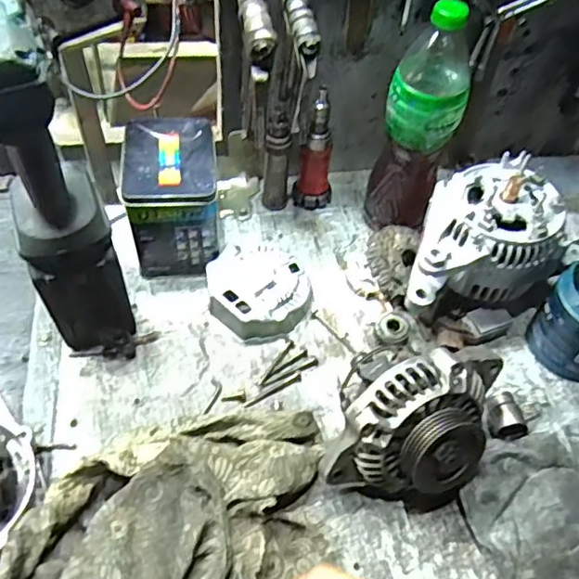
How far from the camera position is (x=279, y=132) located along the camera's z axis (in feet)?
2.129

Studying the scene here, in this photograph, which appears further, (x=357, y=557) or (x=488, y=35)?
(x=488, y=35)

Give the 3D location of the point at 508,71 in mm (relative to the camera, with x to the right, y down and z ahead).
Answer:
(265, -263, 697)

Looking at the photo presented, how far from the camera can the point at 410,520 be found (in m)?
0.506

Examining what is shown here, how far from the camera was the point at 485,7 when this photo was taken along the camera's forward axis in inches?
23.09

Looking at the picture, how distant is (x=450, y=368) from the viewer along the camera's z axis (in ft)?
1.515

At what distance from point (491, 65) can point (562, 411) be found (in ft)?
1.320

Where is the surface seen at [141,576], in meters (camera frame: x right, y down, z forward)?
(-0.109, 0.212, 0.426)

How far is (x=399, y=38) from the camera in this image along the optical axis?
633mm

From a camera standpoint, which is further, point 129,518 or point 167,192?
point 167,192

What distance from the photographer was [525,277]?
586mm

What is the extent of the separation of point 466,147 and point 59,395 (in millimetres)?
589

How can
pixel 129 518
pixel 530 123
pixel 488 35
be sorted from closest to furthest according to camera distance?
pixel 129 518
pixel 488 35
pixel 530 123

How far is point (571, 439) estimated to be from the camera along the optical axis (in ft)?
1.781

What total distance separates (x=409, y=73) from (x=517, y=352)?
31.1cm

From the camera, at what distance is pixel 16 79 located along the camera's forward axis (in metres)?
0.340

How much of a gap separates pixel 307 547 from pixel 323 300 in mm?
261

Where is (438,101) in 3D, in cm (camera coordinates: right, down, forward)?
(14.4, -18.2, 55.8)

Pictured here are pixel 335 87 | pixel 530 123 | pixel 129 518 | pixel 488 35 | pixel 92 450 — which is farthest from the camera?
pixel 530 123

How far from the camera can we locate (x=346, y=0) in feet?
1.937

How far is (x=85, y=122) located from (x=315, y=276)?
30.4 cm

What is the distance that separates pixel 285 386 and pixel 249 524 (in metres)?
0.147

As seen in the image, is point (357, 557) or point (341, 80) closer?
point (357, 557)
